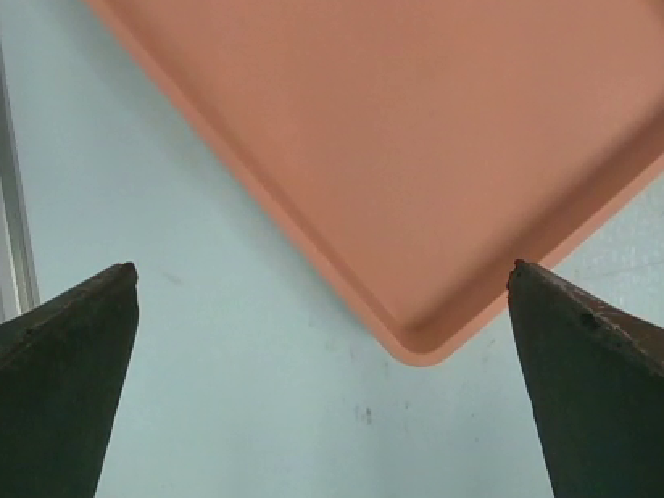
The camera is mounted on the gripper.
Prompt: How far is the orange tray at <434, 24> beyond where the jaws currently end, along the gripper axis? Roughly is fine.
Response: Approx. 7 inches

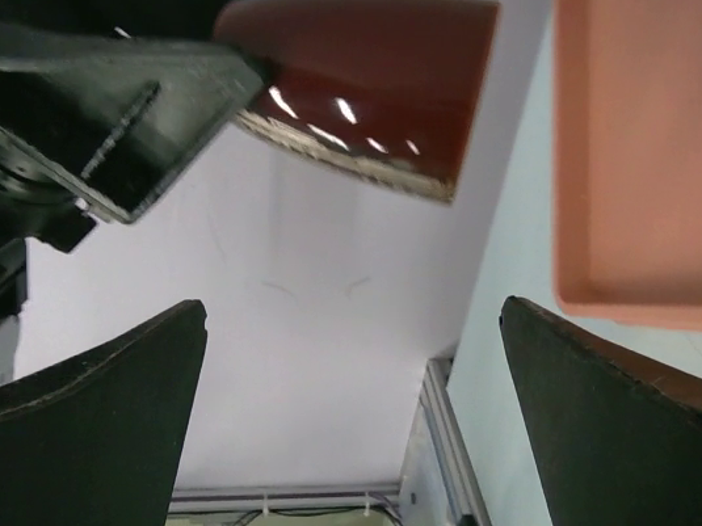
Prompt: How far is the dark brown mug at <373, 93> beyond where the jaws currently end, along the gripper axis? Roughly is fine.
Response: Approx. 2 inches

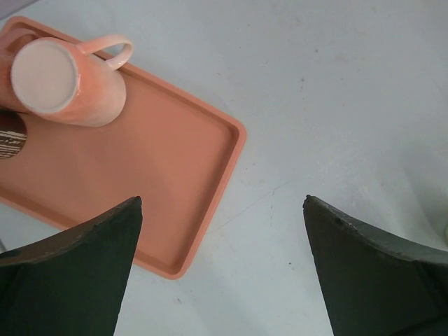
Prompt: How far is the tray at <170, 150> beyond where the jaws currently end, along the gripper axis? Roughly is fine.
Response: Approx. 7 inches

